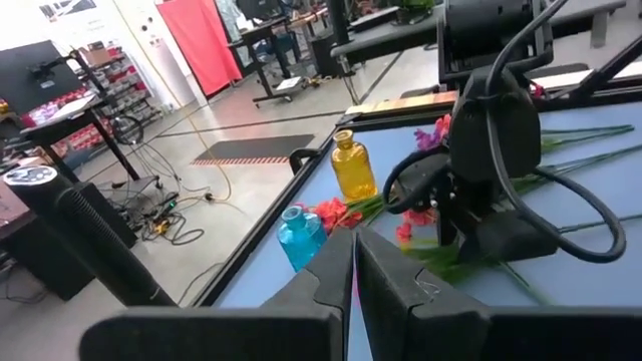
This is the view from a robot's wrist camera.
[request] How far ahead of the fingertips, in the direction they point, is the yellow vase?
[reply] Approximately 41 centimetres.
